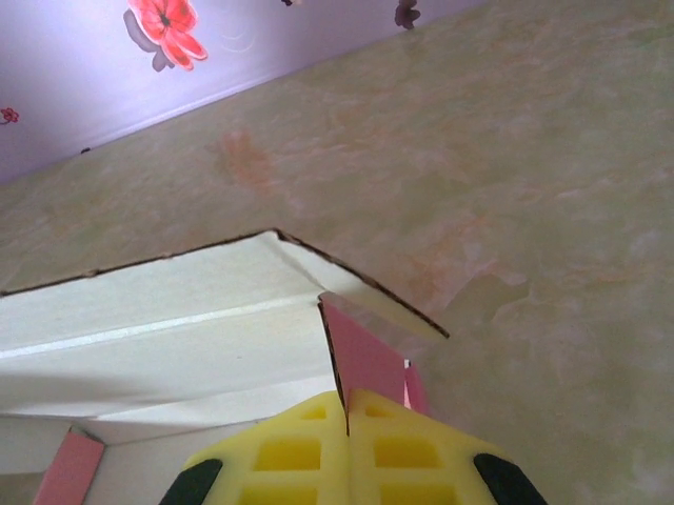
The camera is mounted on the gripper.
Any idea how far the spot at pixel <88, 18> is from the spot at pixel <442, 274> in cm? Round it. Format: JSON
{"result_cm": 51}

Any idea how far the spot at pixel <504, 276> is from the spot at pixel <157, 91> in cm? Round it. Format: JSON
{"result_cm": 51}

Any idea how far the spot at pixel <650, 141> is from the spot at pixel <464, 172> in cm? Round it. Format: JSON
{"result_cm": 12}

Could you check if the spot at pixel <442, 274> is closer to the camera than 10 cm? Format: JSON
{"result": false}

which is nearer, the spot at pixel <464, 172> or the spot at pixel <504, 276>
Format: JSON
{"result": "spot at pixel <504, 276>"}

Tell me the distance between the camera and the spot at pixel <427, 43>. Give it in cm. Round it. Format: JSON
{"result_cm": 48}

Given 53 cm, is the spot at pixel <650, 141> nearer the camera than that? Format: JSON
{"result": true}

